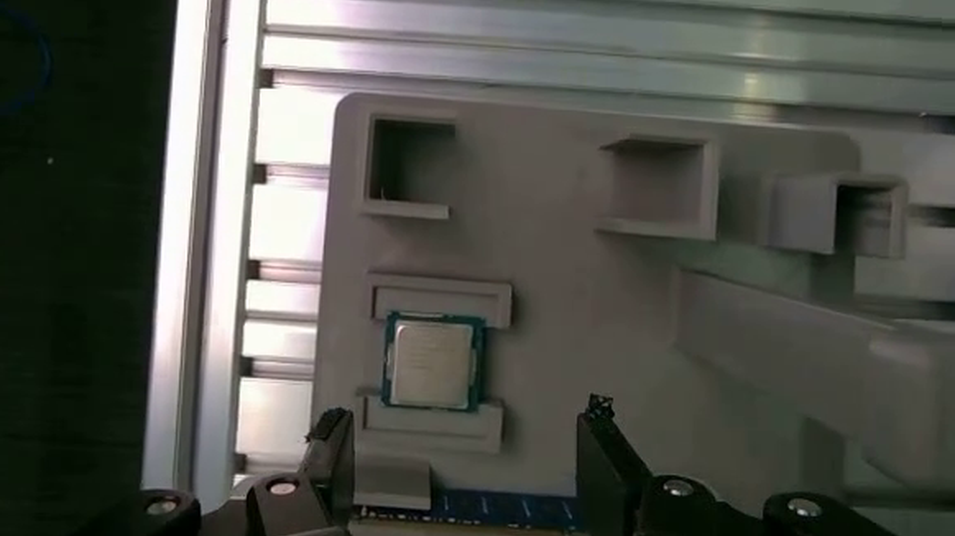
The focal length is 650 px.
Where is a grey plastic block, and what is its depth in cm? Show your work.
Position in the image: (390, 291)
Edge pixels: (369, 296), (510, 306)
Span in pixels = √((510 − 369)² + (306 − 296)²) = 141 px
Actual span ≈ 5.5 cm
Distance = focal length × actual span ÷ span in pixels = 650 × 5.5 ÷ 141 = 25.4 cm
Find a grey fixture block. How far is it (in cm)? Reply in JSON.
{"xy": [664, 175], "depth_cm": 25.8}
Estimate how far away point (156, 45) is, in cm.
113.7
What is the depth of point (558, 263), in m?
0.265
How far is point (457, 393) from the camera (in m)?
0.250
